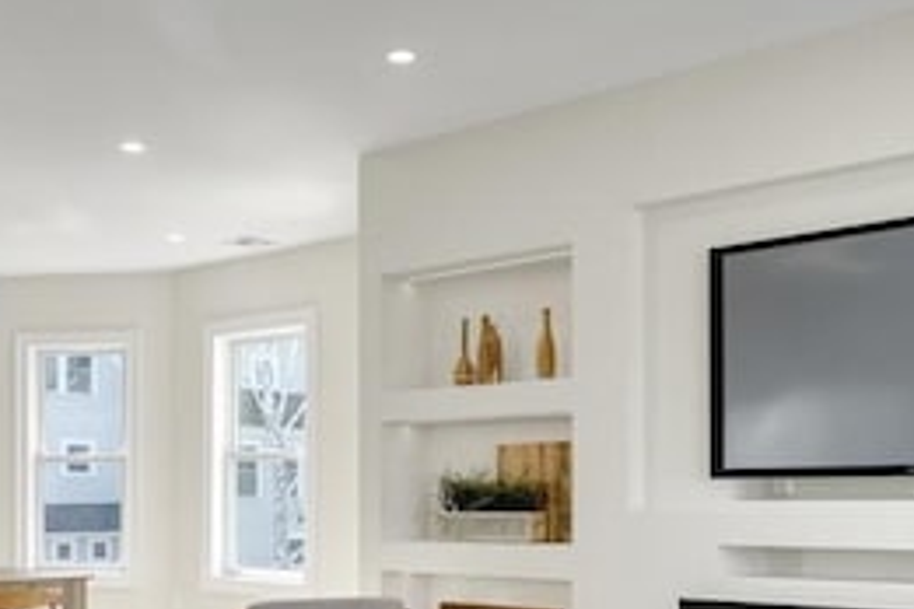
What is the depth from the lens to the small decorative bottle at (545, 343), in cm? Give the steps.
Edge pixels: (545, 305), (545, 380)
True size parallel to the image plane ≈ 30.2 cm
Apparent size = 380 − 305 = 75 px
Focal length ≈ 1230 px
Distance from the camera = focal length × true size ÷ apparent size = 1230 × 30.2 ÷ 75 = 495.3 cm
